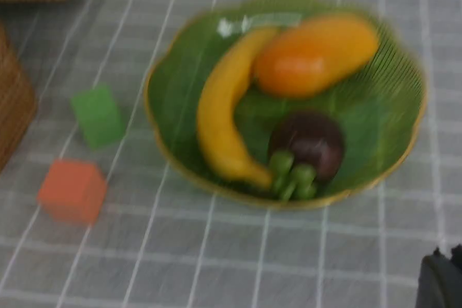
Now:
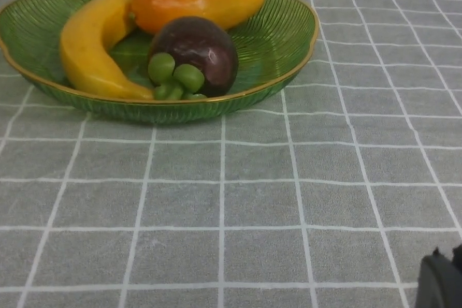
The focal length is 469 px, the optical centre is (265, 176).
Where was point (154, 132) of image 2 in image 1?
[268, 213]
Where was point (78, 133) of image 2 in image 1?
[209, 210]
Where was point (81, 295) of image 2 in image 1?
out of view
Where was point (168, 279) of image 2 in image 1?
out of view
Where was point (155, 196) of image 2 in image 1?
[266, 285]
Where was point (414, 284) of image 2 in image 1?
out of view
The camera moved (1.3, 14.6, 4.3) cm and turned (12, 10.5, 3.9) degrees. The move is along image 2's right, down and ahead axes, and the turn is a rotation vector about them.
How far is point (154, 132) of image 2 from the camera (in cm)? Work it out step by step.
Same point in image 1: (268, 213)
Lens distortion: small
Without the rotation = (268, 213) rotated by (-12, -10.5, -3.9) degrees = (185, 319)
Parallax in y = 319 − 132 = 187 px
Pixels from centre = 319 − 176 = 143 px
Depth = (focal length × move down − pixels from centre × move ahead) ÷ parallax = (469 × 14.6 − 143 × 4.3) ÷ 187 = (6847.4 − 614.9) ÷ 187 = 6232.5 ÷ 187 = 33.3 cm
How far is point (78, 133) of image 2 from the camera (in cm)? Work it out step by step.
Same point in image 1: (209, 210)
Lens distortion: small
Without the rotation = (209, 210) rotated by (-12, -10.5, -3.9) degrees = (121, 323)
Parallax in y = 323 − 133 = 190 px
Pixels from centre = 323 − 176 = 147 px
Depth = (focal length × move down − pixels from centre × move ahead) ÷ parallax = (469 × 14.6 − 147 × 4.3) ÷ 190 = (6847.4 − 632.1) ÷ 190 = 6215.3 ÷ 190 = 32.7 cm
